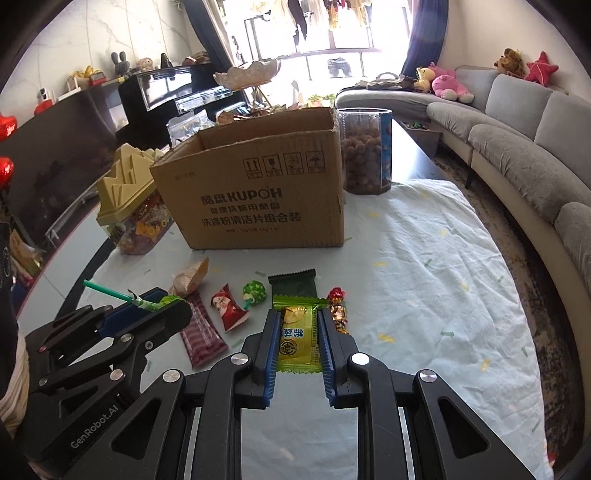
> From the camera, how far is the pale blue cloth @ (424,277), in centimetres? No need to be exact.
23 centimetres
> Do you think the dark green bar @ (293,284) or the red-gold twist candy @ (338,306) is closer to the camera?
the red-gold twist candy
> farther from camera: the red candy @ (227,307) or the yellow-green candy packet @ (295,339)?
the red candy
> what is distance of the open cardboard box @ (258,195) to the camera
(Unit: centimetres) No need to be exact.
24 centimetres
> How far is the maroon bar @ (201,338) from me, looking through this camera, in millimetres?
211 millimetres
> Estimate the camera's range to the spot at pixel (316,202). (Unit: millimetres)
236 millimetres
